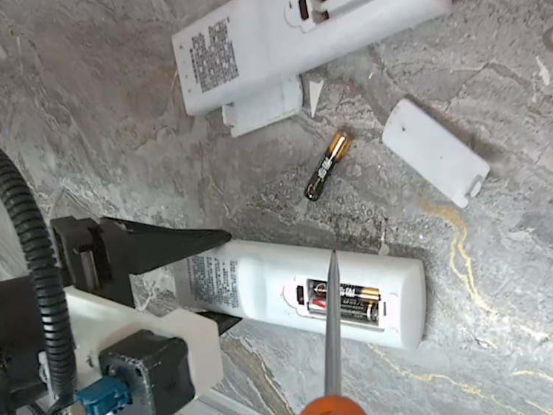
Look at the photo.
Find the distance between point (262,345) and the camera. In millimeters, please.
362 mm

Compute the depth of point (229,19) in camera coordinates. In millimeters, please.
308 mm

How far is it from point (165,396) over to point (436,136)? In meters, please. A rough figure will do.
0.17 m

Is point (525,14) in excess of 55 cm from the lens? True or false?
False

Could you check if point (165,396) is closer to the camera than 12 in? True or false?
True

